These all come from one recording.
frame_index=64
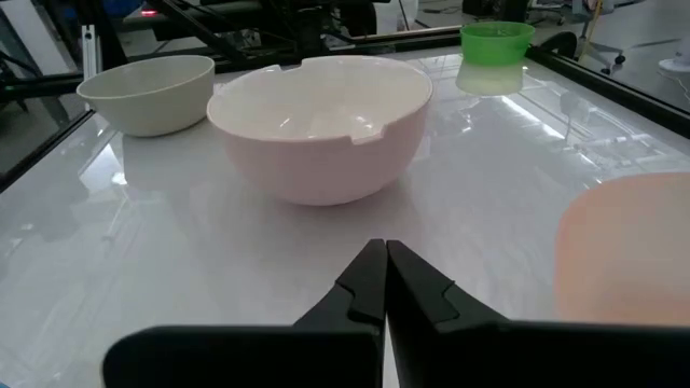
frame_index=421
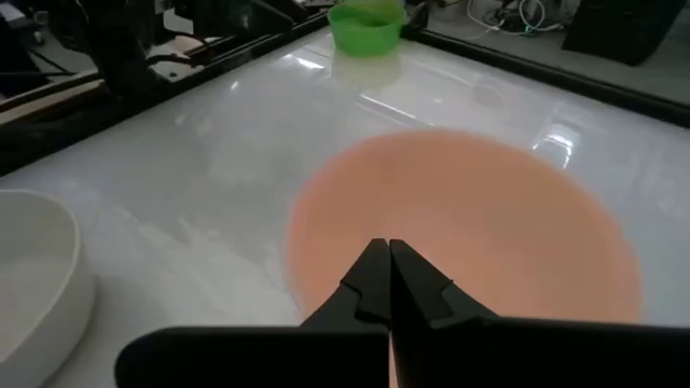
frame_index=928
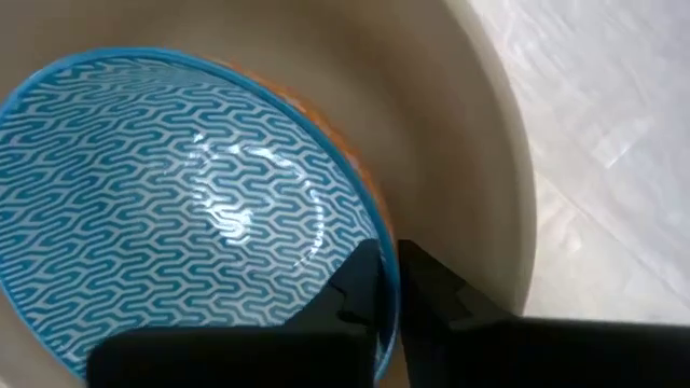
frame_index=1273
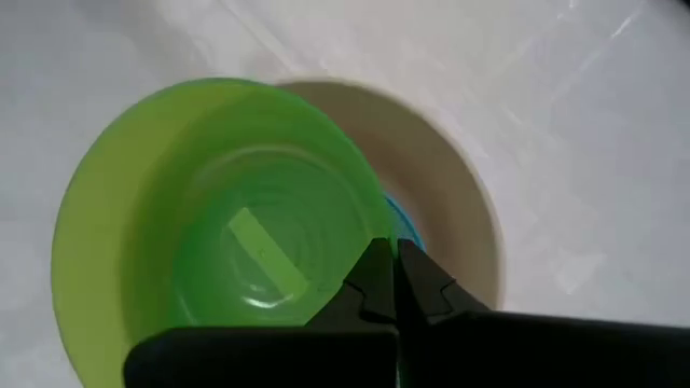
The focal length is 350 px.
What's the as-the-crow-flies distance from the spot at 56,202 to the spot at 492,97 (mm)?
382
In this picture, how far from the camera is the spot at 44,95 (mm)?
316
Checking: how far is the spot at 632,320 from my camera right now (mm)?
254
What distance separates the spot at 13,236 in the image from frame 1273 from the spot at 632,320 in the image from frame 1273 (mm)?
487
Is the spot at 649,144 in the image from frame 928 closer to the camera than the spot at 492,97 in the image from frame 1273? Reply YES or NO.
YES.
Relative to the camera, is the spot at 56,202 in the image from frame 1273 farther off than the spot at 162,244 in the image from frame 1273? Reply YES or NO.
YES.
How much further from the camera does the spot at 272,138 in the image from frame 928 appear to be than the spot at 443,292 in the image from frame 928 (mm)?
57
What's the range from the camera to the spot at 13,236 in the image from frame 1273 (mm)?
283
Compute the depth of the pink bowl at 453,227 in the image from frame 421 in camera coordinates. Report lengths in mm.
275
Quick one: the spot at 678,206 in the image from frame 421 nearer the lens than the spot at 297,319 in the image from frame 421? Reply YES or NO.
NO.
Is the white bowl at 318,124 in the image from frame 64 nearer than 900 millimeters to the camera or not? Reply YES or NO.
YES.
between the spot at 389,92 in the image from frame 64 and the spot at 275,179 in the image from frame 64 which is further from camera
spot at 389,92 in the image from frame 64
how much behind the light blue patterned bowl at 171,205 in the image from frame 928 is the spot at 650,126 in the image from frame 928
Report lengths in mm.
39
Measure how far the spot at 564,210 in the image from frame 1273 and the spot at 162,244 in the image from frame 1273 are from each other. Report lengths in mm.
284
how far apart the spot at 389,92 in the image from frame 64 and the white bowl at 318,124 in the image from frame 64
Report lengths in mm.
85
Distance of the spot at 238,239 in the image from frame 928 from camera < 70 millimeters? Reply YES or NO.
NO.
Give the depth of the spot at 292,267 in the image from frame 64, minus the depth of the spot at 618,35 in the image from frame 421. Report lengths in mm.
-2018
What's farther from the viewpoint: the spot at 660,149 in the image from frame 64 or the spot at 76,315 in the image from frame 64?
spot at 660,149 in the image from frame 64
